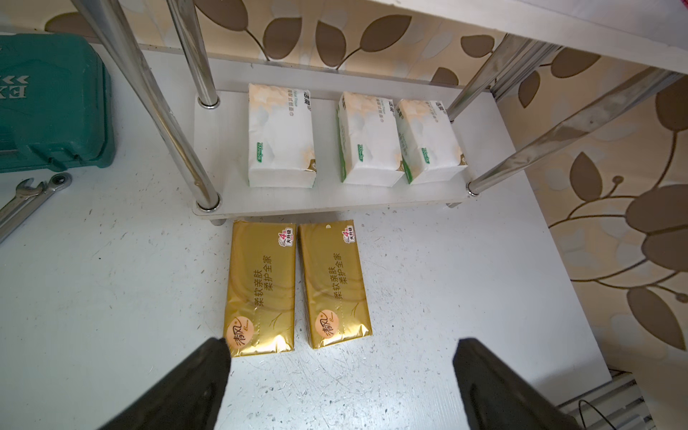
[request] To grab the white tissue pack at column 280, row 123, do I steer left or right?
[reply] Left
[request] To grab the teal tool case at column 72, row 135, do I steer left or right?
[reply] Left
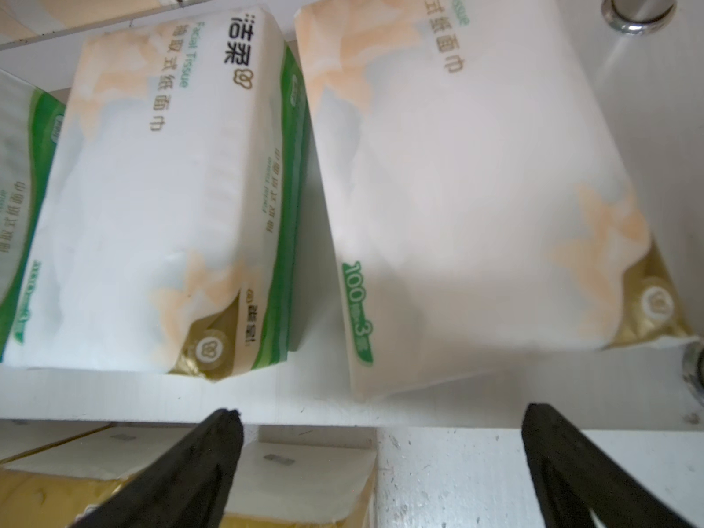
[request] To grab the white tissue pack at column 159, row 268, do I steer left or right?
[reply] Left
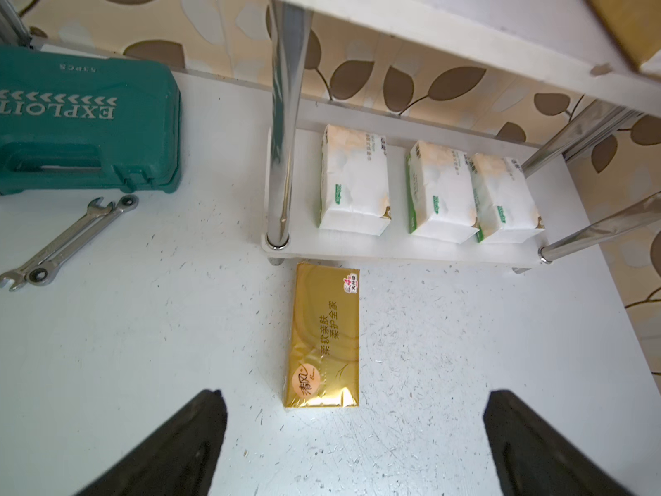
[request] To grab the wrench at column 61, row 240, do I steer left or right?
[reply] Left
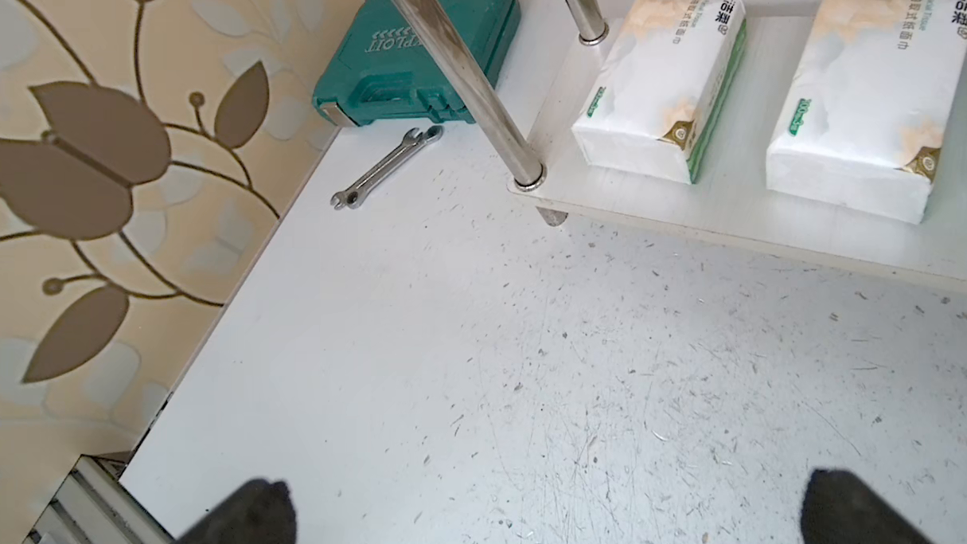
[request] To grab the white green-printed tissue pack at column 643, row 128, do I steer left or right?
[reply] Right
